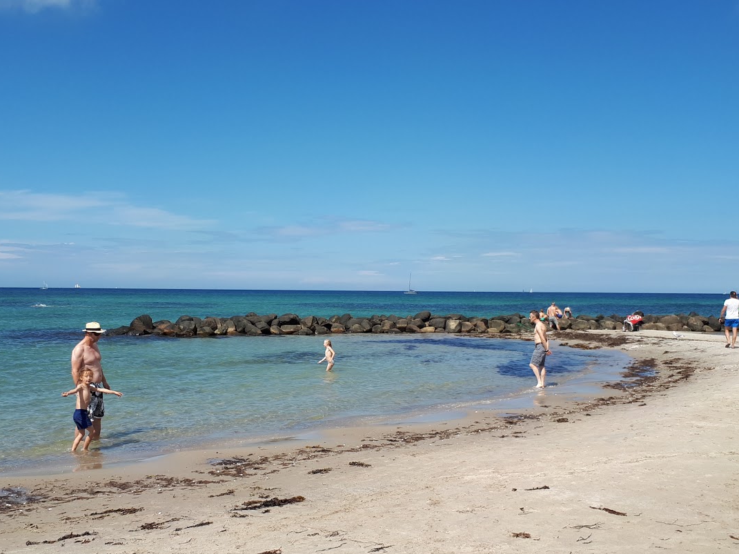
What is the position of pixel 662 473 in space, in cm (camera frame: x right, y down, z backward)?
(321, 217, -737)

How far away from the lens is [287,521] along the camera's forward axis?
20.3 ft

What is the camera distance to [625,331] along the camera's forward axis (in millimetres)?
38928

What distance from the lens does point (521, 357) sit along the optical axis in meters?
27.1

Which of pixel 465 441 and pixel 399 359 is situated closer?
pixel 465 441

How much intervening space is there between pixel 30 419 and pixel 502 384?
11.9 metres

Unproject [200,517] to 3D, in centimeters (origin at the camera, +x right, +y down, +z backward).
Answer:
(-168, 239, -648)

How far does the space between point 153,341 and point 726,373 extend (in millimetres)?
26626

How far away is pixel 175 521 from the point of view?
6.36 m

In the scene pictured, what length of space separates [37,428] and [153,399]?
356 centimetres

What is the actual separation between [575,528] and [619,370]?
1711cm

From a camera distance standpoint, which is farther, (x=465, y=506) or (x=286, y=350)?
(x=286, y=350)

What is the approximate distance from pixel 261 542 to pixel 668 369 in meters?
18.9

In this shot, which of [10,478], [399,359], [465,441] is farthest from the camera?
[399,359]

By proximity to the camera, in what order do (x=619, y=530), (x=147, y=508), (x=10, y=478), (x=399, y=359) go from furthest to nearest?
(x=399, y=359) → (x=10, y=478) → (x=147, y=508) → (x=619, y=530)

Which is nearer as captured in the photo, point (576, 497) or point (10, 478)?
point (576, 497)

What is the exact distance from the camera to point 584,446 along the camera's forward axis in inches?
361

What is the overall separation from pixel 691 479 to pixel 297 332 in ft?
113

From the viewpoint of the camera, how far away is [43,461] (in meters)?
9.61

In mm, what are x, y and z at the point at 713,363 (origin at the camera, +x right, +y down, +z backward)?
(10743, 2760, -21246)

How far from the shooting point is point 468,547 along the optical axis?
17.1 feet

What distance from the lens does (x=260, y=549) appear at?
532 cm

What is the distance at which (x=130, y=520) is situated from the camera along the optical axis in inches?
255
